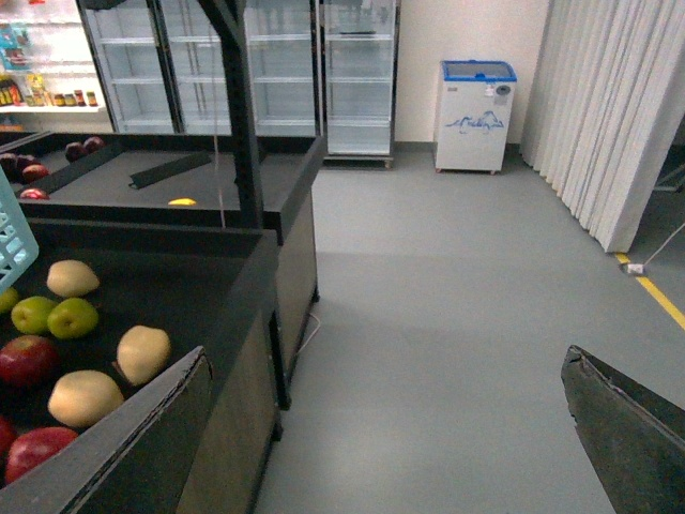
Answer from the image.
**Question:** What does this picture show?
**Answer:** It shows a shop-like room with black produce stands holding a few fruits and potato-like items on the left, mostly empty glass-door display cabinets at the back, and a wide grey floor.

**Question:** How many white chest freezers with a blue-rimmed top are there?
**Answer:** There is one.

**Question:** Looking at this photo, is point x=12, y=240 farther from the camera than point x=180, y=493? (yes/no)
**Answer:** Yes

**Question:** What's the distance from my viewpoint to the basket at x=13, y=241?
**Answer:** Around 59.9 centimetres

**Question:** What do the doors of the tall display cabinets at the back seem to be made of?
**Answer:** They seem to be made of clear glass.

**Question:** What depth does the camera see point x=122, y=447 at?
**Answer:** Around 6.9 centimetres

